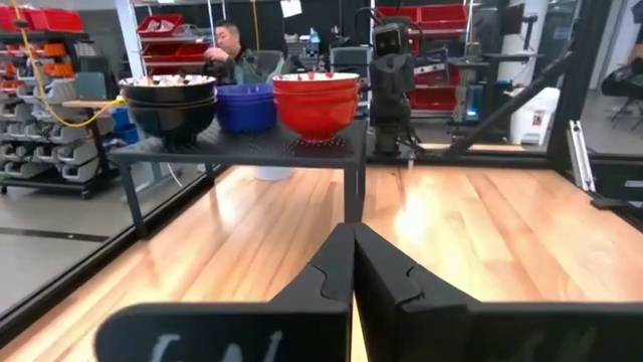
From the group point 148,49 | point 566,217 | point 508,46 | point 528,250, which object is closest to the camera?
point 528,250

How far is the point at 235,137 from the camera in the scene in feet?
1.58

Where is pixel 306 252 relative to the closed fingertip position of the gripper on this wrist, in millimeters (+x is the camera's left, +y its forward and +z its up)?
(33, 329, -73)

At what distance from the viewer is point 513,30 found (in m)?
3.74

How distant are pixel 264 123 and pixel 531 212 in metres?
0.46

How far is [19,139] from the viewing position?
2.61 meters

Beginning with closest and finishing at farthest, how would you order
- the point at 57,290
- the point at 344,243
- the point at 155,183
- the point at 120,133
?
1. the point at 344,243
2. the point at 57,290
3. the point at 155,183
4. the point at 120,133

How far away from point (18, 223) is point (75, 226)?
451 millimetres

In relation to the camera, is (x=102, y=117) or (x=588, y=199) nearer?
(x=588, y=199)

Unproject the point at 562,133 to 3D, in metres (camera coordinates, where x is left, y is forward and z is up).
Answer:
(-0.495, 0.670, 0.106)

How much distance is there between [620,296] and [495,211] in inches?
8.03

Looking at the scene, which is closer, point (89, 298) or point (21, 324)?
point (21, 324)

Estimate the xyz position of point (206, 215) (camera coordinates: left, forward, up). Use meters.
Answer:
(0.196, 0.541, -0.053)

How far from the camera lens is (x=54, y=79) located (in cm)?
241.1

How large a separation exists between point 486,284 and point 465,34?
4.19 meters

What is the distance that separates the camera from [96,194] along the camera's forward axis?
272.3 centimetres

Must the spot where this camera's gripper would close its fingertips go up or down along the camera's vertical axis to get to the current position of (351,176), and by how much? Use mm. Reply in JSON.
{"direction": "up", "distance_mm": 28}

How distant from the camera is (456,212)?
21.04 inches

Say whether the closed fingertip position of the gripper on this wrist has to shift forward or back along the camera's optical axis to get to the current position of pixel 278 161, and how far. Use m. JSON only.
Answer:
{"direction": "forward", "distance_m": 0.276}

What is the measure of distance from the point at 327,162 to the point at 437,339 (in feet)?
1.10

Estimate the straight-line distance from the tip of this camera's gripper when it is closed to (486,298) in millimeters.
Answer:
312

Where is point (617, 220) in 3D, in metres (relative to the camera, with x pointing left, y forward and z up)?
(-0.455, 0.499, -0.057)

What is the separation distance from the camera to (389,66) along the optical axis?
539 millimetres

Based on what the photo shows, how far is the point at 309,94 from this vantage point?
39.5cm

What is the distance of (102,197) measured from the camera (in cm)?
267.7

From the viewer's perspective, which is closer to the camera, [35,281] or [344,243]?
[344,243]

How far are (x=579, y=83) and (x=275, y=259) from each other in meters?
0.67
